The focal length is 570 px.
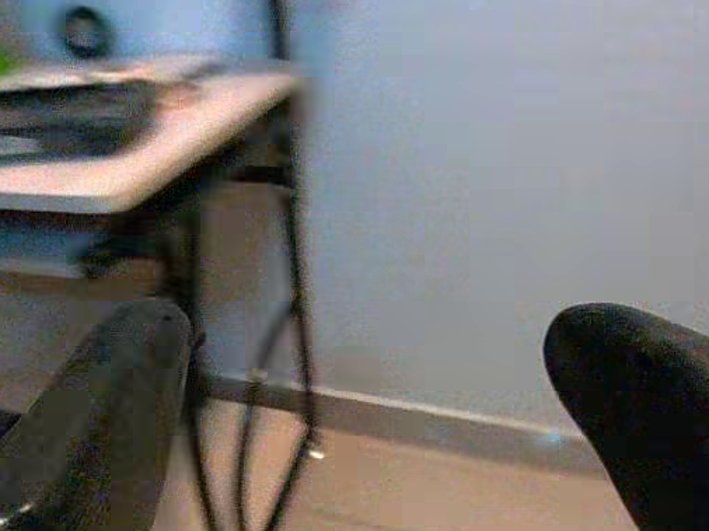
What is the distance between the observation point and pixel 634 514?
83 millimetres

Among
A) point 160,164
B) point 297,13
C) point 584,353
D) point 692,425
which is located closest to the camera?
point 692,425

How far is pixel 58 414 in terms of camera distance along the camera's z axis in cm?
6.3

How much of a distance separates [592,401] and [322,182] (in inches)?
29.31

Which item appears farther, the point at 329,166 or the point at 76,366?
the point at 329,166

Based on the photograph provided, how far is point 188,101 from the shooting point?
563 millimetres

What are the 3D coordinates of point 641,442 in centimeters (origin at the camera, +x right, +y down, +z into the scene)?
(4.0, 2.5, 7.9)

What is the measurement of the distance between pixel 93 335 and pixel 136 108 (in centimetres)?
40.9

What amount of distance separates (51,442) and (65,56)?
3.033ft

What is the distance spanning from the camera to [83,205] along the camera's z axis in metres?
0.377

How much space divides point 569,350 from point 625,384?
14 millimetres

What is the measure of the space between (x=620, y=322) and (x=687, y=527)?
28 millimetres

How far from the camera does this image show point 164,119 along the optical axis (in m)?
0.514

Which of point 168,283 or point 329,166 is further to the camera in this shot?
point 329,166

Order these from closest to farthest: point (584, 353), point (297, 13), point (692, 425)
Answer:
point (692, 425), point (584, 353), point (297, 13)

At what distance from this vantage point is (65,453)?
0.192 feet

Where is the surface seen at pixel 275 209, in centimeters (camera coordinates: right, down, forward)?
(-12.2, -8.6, 86.5)

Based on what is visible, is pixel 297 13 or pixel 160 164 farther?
pixel 297 13

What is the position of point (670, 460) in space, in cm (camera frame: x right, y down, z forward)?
(4.0, 2.5, 7.3)

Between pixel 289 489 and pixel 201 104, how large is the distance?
0.661 m

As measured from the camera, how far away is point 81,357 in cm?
7.3

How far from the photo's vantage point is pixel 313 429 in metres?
1.049

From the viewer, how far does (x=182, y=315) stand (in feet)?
0.319
